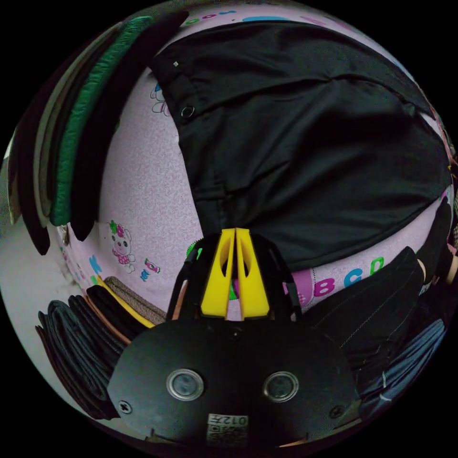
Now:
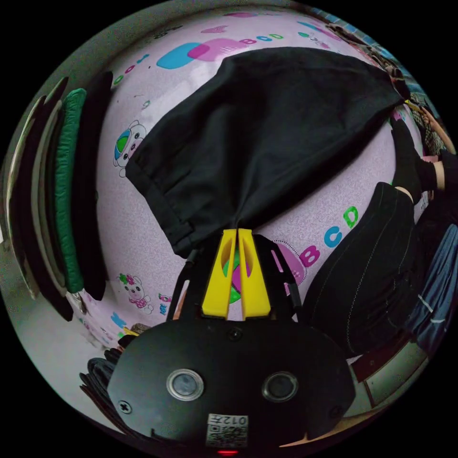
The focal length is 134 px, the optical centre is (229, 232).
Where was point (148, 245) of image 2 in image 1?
[154, 202]
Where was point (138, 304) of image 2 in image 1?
[120, 259]
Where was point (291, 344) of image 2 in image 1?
on the gripper
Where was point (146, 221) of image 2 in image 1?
[162, 172]
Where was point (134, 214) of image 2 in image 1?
[151, 159]
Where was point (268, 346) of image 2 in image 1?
on the gripper
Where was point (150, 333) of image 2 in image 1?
on the gripper
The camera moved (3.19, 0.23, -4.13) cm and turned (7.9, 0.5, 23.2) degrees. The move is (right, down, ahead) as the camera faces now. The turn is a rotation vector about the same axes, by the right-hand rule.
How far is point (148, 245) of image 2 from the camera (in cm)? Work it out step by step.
Match in image 1: (154, 202)
Lens distortion: too large to triangulate
Depth ≈ 21.1 cm
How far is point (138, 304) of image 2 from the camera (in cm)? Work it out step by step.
Match in image 1: (120, 259)
Lens distortion: too large to triangulate
Depth ≈ 25.8 cm
